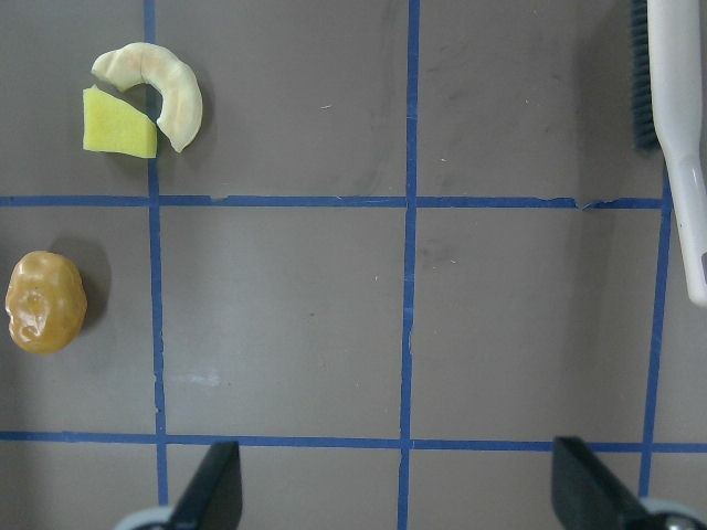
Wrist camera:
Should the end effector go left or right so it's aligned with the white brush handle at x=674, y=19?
Relative to the end effector, the white brush handle at x=674, y=19 falls on the right.
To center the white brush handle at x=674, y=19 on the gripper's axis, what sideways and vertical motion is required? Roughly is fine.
To line the gripper up with the white brush handle at x=674, y=19 in its own frame, it should move 24cm right and 23cm up.
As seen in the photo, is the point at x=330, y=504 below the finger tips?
Yes.
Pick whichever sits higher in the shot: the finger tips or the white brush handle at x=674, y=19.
In the shot, the white brush handle at x=674, y=19 appears higher than the finger tips.
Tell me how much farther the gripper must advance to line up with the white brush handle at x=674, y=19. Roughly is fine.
Ignoring sideways offset, the white brush handle at x=674, y=19 is ahead of the fingertips along the gripper's axis by 27cm.
